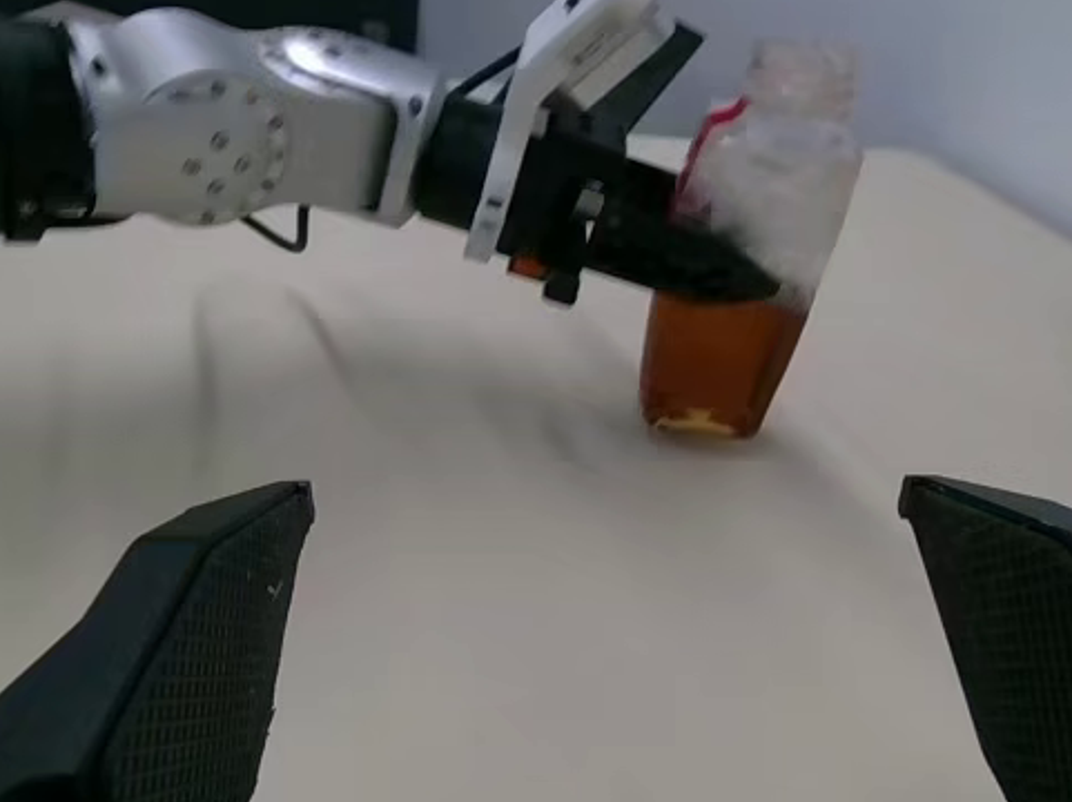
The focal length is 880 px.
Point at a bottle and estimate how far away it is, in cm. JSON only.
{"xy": [772, 168], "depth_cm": 32.0}
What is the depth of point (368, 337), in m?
0.424
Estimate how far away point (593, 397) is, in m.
0.411
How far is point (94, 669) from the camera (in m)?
0.062
